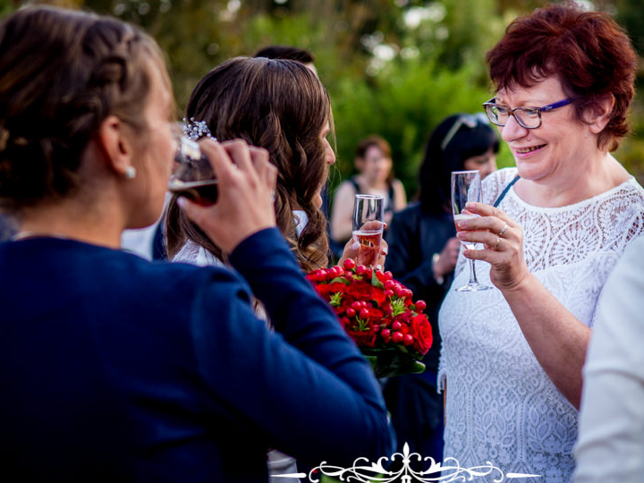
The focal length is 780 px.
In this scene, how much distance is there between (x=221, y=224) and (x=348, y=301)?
101cm

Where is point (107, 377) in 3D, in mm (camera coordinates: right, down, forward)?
(-366, 235, 1390)

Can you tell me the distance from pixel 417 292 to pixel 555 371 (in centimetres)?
233

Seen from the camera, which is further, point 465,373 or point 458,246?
point 458,246

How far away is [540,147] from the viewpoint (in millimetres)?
2820

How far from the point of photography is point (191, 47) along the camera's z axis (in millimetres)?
22170

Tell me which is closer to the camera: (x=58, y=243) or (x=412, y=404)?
(x=58, y=243)

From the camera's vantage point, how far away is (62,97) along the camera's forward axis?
1.42 metres

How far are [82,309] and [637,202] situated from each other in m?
1.98

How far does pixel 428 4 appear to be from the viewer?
25.0 meters

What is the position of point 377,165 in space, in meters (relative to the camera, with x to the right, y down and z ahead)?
(0.64, -0.86, 8.90)

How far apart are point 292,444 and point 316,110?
1.46 meters

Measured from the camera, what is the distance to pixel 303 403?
141 centimetres

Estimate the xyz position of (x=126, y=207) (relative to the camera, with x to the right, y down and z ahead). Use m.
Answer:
(-0.38, -0.07, 1.57)

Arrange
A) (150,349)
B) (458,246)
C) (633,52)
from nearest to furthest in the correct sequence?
(150,349) → (633,52) → (458,246)

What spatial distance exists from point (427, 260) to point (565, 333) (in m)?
2.53

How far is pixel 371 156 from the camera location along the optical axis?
29.3 ft

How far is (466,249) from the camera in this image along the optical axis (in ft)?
8.03

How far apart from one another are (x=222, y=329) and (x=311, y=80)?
57.5 inches

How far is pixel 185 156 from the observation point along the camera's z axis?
1661 mm

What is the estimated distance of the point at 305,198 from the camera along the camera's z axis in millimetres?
2705

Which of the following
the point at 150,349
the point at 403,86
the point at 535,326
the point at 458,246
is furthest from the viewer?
the point at 403,86
